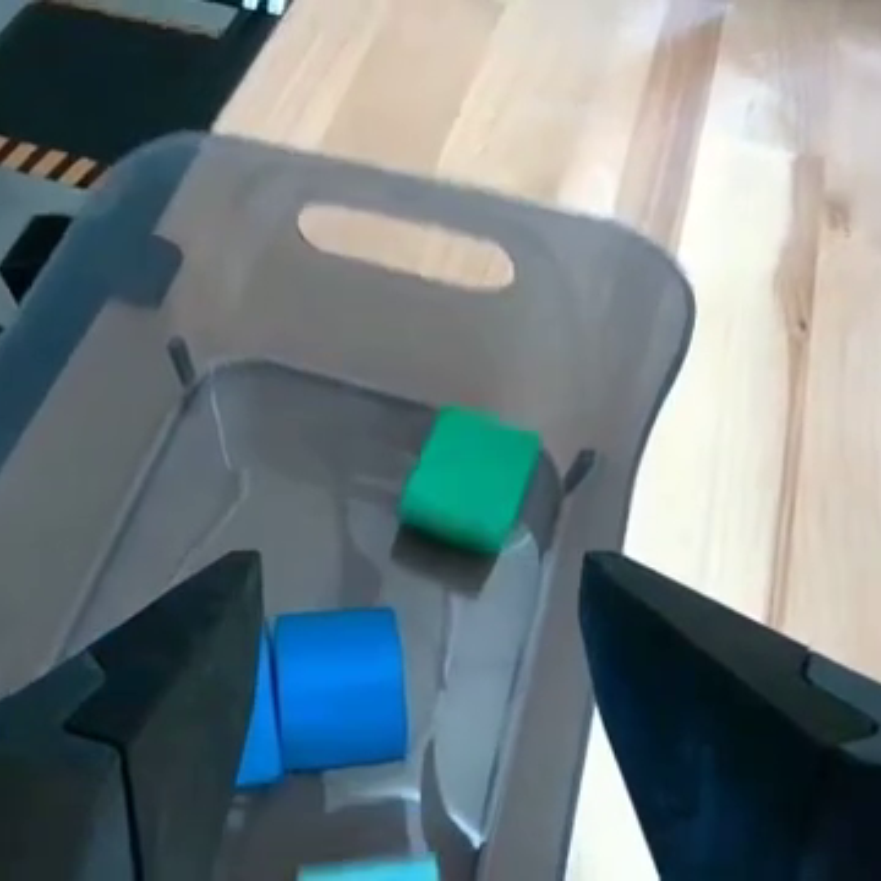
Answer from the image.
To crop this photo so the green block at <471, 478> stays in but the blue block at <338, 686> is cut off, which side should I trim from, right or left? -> Left
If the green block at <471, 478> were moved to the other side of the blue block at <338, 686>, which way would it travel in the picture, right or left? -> Left
